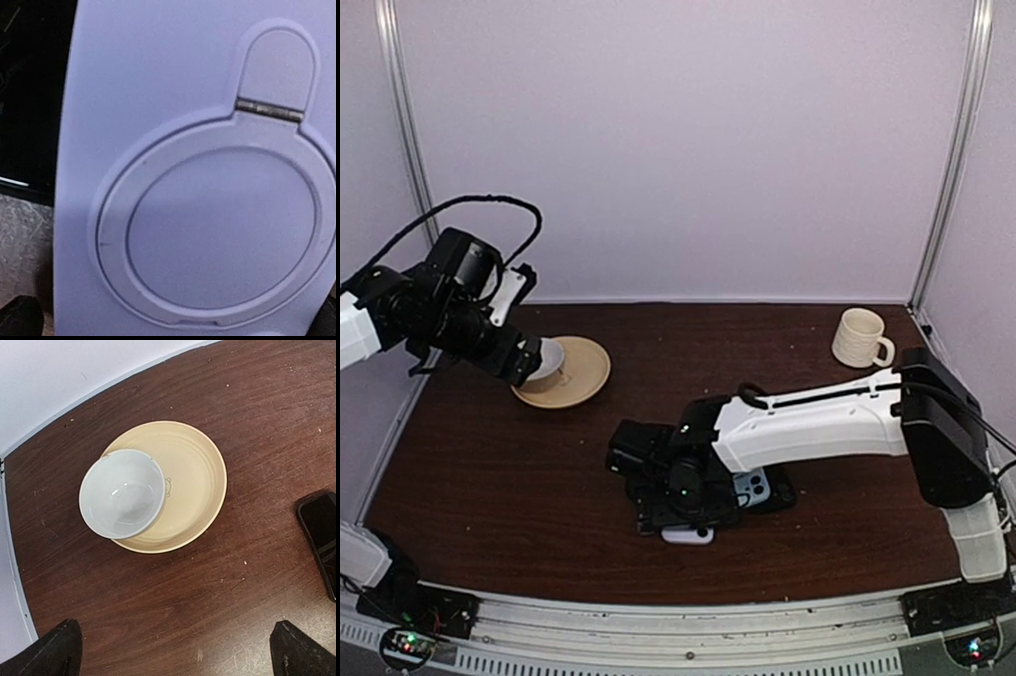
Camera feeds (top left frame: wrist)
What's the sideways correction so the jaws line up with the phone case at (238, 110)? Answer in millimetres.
right: 12

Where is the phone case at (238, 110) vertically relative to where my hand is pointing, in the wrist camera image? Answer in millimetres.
up: 69

